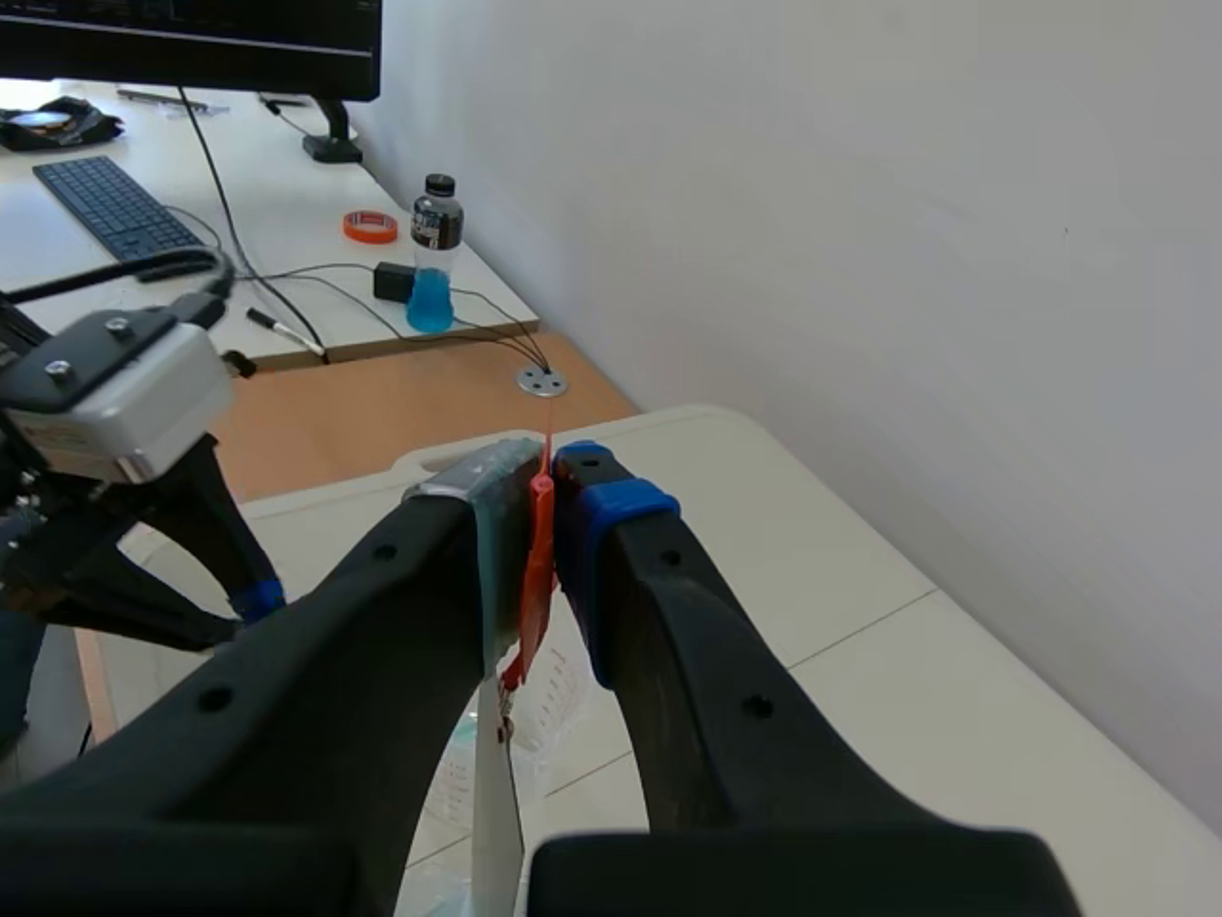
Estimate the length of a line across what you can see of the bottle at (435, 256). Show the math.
Physical size: about 23.2 cm
Edges: (432, 331), (439, 175)
Apparent size = sqrt((439 - 432)^2 + (331 - 175)^2) = 156 px
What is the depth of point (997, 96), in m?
0.61
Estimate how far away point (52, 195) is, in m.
1.19
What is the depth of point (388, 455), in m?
0.91
